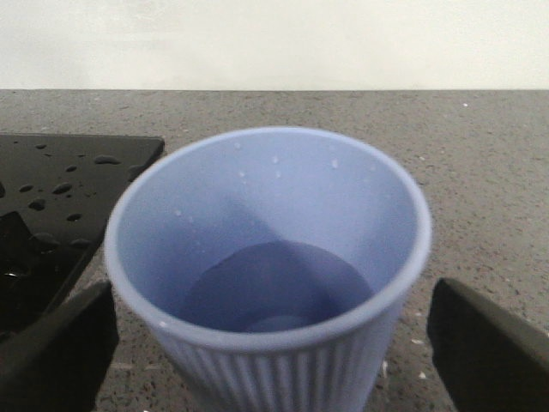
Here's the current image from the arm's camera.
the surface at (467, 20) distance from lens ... 35.8 cm
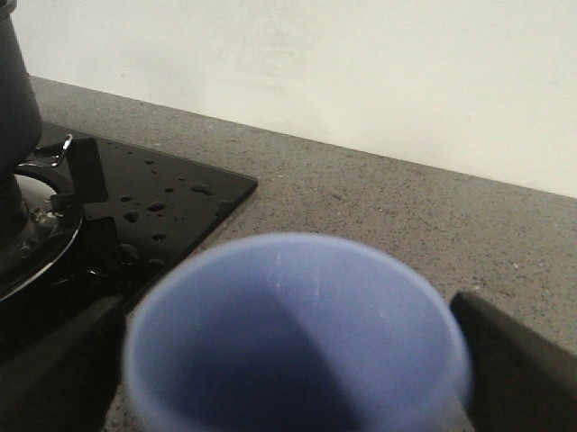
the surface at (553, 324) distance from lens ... 26.4 cm
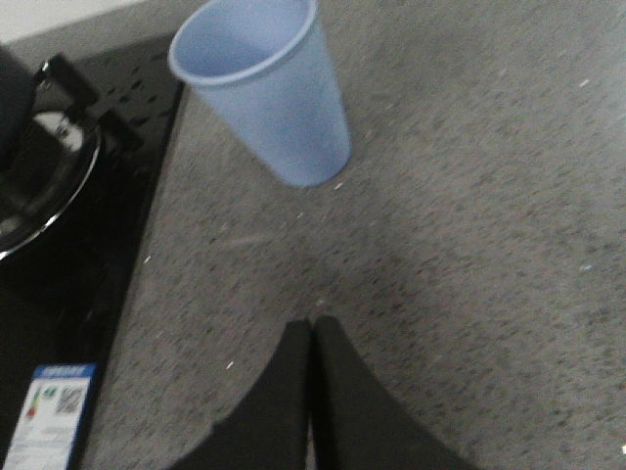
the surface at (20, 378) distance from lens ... 30.2 cm
